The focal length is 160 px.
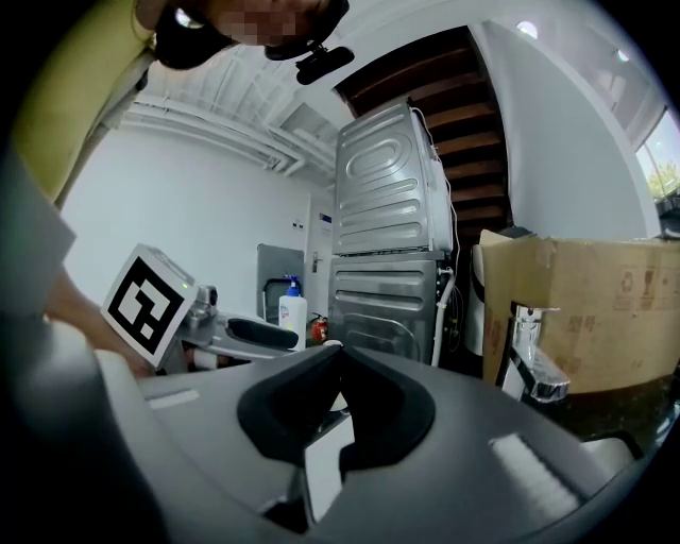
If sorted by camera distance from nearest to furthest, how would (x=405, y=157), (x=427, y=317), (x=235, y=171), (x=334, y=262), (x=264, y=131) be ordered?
(x=427, y=317) → (x=405, y=157) → (x=334, y=262) → (x=264, y=131) → (x=235, y=171)

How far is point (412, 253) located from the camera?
1.818ft

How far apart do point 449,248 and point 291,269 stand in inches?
71.55

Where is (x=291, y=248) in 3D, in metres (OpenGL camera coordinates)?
(-0.745, 0.300, -2.264)

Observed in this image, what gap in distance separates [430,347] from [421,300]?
0.172m

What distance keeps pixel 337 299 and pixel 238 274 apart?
5.012 feet

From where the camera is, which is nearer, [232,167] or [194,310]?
[194,310]

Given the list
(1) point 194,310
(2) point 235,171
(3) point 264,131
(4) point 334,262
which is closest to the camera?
(1) point 194,310

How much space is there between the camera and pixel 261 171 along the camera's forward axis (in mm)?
1876

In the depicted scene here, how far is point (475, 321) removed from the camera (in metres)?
0.853

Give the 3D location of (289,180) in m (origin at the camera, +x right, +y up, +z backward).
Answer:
(-0.814, 1.349, -2.207)

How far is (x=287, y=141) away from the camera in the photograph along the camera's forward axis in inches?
63.71

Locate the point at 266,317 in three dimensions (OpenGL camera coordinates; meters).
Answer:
(-0.888, -0.560, -1.718)

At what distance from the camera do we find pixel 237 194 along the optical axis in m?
1.669

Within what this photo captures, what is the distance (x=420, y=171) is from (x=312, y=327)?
1.120 m

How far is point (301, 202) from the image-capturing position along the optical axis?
238.1 centimetres

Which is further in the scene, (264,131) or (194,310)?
(264,131)

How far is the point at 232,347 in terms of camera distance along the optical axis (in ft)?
0.346

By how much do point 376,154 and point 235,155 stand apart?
2015 mm

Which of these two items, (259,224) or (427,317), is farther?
(259,224)

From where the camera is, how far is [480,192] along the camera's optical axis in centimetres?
130.7

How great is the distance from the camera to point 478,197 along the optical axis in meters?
1.327

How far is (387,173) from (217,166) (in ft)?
6.756
